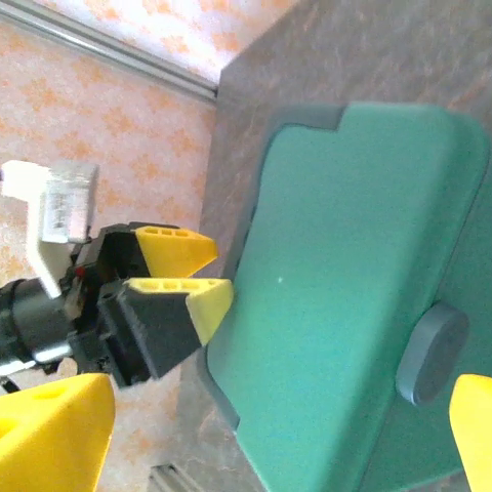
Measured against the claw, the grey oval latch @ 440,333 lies right.
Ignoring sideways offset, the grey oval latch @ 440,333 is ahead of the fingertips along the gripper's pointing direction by 7.1cm.
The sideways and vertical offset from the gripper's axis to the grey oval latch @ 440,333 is 6.9cm to the right and 4.0cm down.
